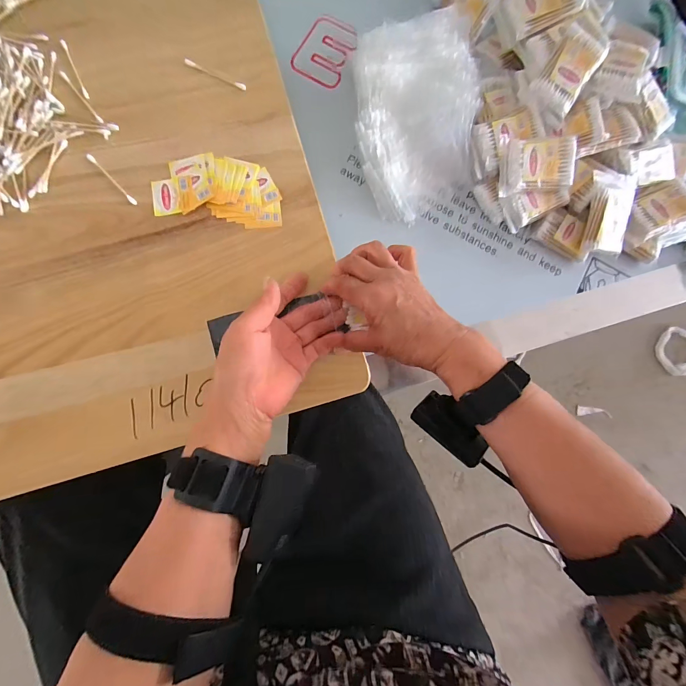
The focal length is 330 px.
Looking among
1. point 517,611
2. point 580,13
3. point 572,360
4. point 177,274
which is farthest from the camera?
point 572,360

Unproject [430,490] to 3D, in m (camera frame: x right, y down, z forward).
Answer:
(0.223, 0.378, 0.849)

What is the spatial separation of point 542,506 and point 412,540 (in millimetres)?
141

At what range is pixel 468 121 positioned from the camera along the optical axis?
1.262ft

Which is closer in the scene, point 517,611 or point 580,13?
point 580,13

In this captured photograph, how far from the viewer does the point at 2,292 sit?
0.324 meters

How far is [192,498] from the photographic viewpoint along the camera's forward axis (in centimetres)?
22.0

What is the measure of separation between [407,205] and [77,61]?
1.283ft

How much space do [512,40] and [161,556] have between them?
0.616m

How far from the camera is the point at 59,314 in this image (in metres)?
0.324

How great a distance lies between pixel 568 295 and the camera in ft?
1.432

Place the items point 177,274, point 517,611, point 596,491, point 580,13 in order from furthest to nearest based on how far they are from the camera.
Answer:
point 517,611 > point 580,13 > point 177,274 > point 596,491

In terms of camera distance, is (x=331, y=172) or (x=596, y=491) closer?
(x=596, y=491)

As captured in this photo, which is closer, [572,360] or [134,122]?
[134,122]

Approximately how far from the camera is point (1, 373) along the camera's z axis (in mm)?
313

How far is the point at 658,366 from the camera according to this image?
94.8 cm

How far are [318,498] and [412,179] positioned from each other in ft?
1.281

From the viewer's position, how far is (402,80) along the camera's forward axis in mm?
377

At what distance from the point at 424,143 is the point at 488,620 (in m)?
1.087

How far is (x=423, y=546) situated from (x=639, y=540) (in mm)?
183

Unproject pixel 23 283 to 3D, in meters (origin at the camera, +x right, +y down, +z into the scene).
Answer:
(-0.316, -0.059, 0.327)

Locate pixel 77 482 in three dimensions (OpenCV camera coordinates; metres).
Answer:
(-0.258, 0.135, 0.322)

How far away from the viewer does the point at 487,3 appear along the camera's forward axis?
425 mm
